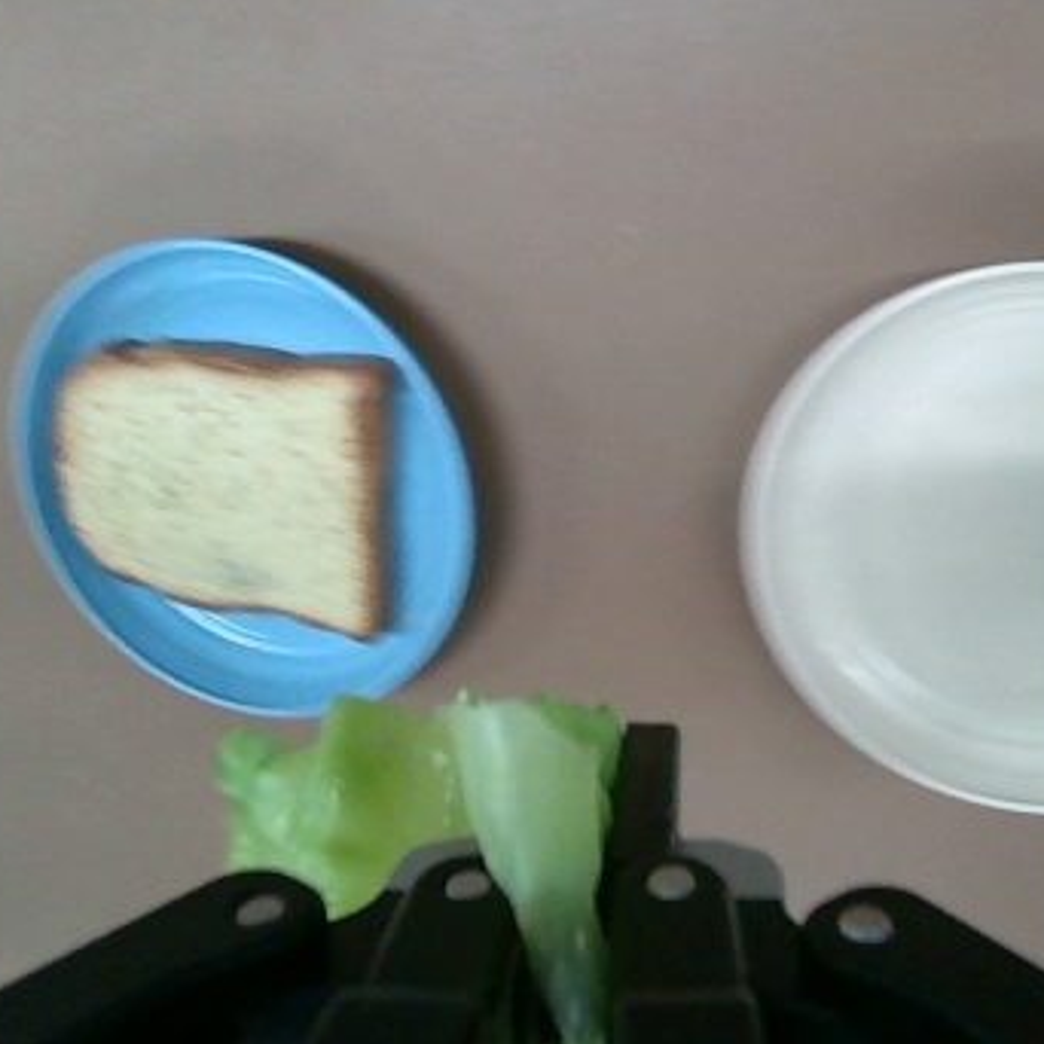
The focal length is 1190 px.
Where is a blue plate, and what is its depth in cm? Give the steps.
Pixel: (169, 288)
Opposite edges: (60, 293), (427, 660)
Span in pixels = √((427 − 60)² + (660 − 293)²) = 519 px
True span ≈ 20.0 cm
Distance = focal length × true span ÷ span in pixels = 1190 × 20.0 ÷ 519 = 45.9 cm
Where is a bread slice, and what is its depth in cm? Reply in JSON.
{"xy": [221, 471], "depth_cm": 45.1}
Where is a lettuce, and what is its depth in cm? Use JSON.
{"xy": [508, 773], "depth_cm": 13.4}
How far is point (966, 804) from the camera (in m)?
0.452
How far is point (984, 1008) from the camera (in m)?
0.097
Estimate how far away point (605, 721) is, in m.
0.151
